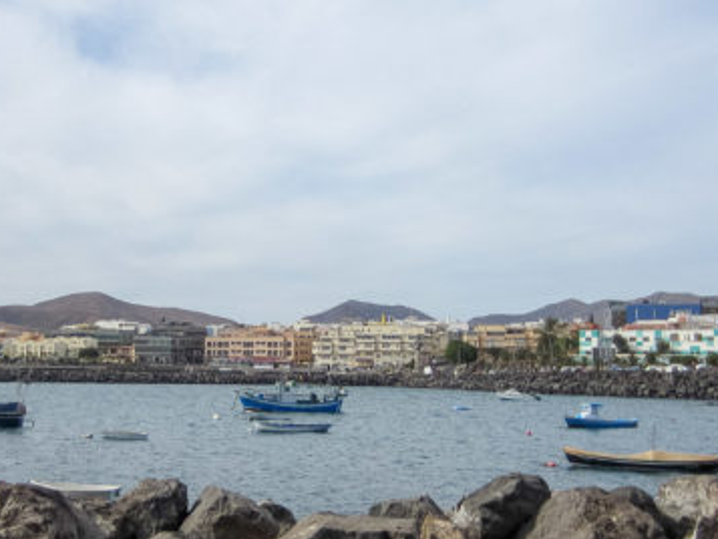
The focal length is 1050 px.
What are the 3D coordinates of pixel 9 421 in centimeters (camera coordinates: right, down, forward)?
(-1856, 805, 5462)

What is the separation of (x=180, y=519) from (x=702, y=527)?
6.09 m

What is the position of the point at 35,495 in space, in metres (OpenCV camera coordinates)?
(-3.05, 2.13, 9.71)

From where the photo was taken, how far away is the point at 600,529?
930cm

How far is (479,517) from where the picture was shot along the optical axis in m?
12.1

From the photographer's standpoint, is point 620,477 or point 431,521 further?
point 620,477

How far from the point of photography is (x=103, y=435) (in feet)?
159

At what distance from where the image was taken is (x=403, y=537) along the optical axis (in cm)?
940

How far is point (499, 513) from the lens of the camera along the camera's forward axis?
40.2ft

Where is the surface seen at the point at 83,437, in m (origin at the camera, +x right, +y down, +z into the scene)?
(-13.23, 8.06, 49.62)

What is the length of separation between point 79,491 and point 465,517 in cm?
1100

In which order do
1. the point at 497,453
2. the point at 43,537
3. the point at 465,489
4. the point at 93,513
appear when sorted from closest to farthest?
the point at 43,537, the point at 93,513, the point at 465,489, the point at 497,453

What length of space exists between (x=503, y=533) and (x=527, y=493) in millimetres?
666

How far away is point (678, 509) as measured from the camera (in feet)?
37.7

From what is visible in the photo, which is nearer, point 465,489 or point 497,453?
point 465,489

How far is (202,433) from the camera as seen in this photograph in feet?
176

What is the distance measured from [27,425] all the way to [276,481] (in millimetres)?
32196

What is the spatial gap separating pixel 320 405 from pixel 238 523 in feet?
212

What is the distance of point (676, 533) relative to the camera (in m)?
11.3

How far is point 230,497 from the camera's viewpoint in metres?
12.5

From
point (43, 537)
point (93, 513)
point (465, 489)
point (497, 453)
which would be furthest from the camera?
point (497, 453)

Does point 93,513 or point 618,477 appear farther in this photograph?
point 618,477

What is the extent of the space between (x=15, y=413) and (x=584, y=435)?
103 feet
